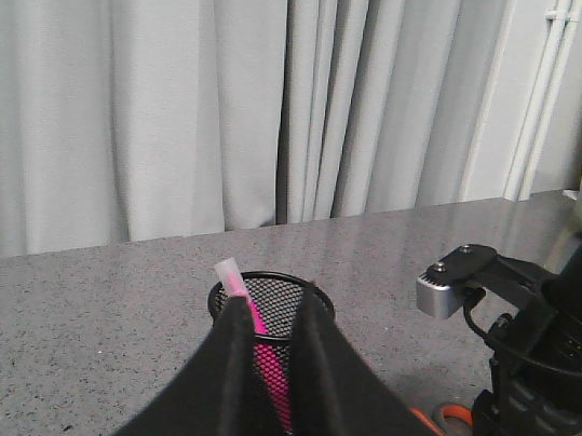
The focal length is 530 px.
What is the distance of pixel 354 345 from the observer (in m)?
0.52

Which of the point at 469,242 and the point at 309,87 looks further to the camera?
the point at 469,242

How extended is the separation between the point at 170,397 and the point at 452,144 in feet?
3.06

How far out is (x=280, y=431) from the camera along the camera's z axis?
0.38 meters

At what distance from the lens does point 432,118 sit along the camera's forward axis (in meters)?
0.87

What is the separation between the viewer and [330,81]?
0.77 m

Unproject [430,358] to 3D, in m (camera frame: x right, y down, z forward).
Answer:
(0.131, 0.132, 0.517)

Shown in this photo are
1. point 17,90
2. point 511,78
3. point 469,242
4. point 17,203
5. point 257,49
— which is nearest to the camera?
point 17,90

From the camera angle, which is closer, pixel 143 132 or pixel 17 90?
pixel 17 90

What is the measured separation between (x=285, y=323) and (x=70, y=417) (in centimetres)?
16.5

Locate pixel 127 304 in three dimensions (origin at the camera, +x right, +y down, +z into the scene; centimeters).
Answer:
(-16.0, 8.5, 52.6)

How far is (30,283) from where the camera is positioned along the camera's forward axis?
0.54 m

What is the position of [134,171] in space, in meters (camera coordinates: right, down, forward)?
(-0.187, -0.056, 0.630)

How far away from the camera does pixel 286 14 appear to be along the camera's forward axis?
68.6cm

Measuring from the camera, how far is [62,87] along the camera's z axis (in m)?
0.54

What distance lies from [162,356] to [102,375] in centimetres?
5.2

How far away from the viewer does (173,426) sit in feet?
0.22

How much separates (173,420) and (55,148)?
0.55m

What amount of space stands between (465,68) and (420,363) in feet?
1.88

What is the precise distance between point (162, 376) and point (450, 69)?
2.247ft

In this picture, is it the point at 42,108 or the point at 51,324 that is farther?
the point at 42,108

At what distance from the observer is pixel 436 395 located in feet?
1.54

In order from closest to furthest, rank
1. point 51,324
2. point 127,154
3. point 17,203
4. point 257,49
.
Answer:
point 51,324 → point 17,203 → point 127,154 → point 257,49
